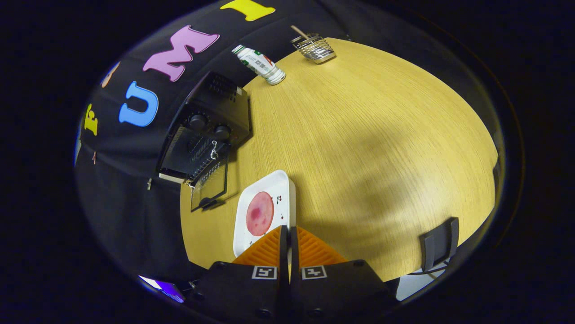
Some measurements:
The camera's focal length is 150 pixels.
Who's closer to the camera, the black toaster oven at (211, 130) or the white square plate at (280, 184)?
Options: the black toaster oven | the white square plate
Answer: the white square plate
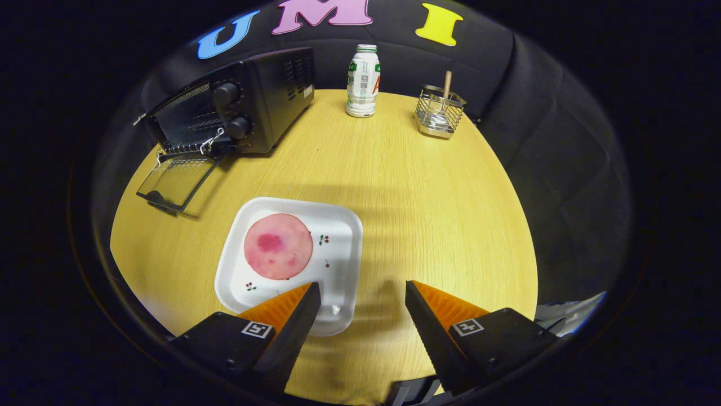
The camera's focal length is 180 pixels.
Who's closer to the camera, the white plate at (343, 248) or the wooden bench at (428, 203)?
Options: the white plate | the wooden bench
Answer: the white plate
